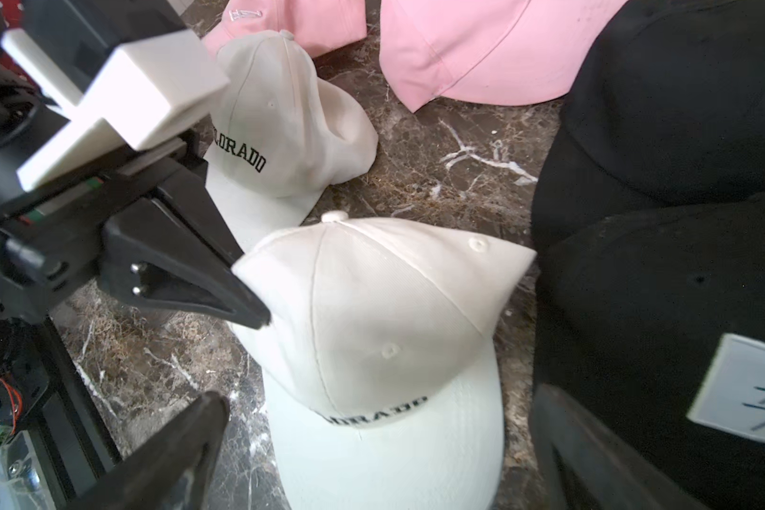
Lining up with the black cap @ [701, 113] — what's the left/right and up/down move for the gripper in m?
right: 0.185, up: 0.059

How far ahead of the fingertips, in the direction they point, is the black cap @ [701, 113] in m? Just the number.
0.132

Check which is nearer my gripper tips — the tagged cap @ [384, 295] or the white tag @ [758, 382].
tagged cap

